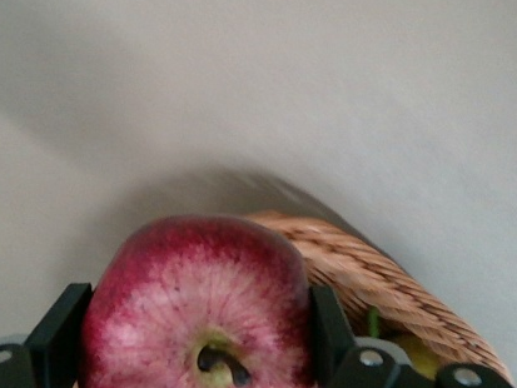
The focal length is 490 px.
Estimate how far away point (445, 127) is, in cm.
35.5
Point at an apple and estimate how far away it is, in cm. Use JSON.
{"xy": [197, 322], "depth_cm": 12.3}
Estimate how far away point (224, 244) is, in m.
0.131
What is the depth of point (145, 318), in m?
0.122
